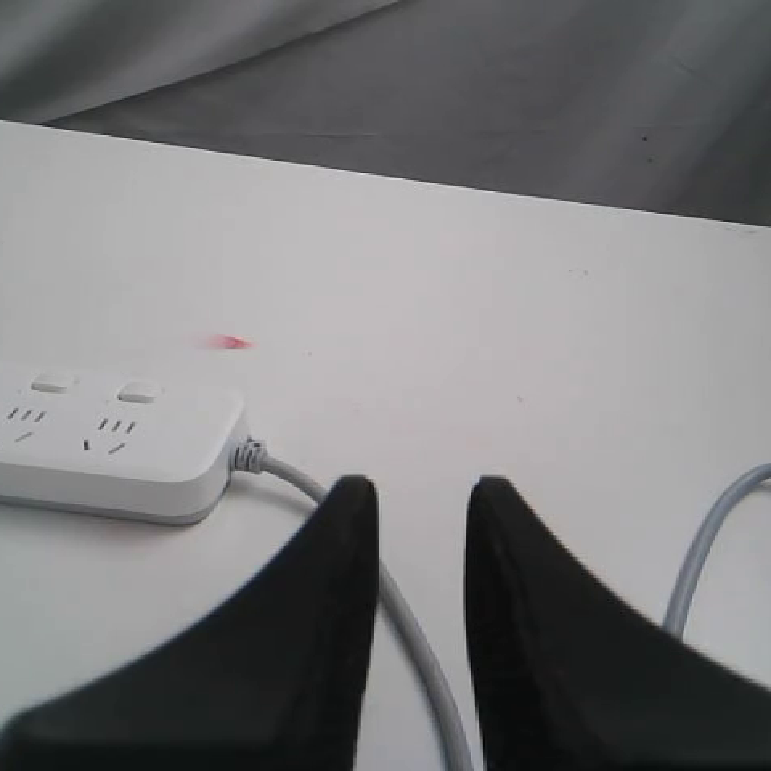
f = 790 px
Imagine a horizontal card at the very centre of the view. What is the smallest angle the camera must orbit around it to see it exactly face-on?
54°
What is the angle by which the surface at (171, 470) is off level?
9°
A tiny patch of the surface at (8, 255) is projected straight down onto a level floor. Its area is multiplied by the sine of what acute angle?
90°
